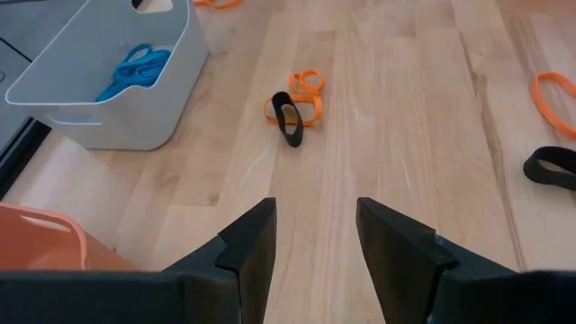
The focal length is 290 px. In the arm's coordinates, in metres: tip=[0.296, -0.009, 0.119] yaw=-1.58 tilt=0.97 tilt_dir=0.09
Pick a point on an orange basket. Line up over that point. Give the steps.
Orange basket: pixel (47, 243)
Spot straight below the gripper: (330, 290)
Error right in the picture ≈ -0.239 m
Error up in the picture ≈ 0.041 m
Picture right, in the arm's axes = (cos(yaw), sin(yaw)) = (cos(-1.58), sin(-1.58)) = (-0.009, -1.000)
Picture up, in the arm's axes = (-sin(yaw), cos(yaw)) = (1.000, -0.009)
Move = error right × picture right + error up × picture up = -0.239 × (-0.009, -1.000) + 0.041 × (1.000, -0.009) = (0.043, 0.239) m
Target = tip + move = (0.296, -0.009) + (0.043, 0.239) = (0.339, 0.230) m
Distance to move = √(0.043² + 0.239²) = 0.243 m
Lined up before the move (within 0.02 m)? 0.243 ≥ 0.02, so no
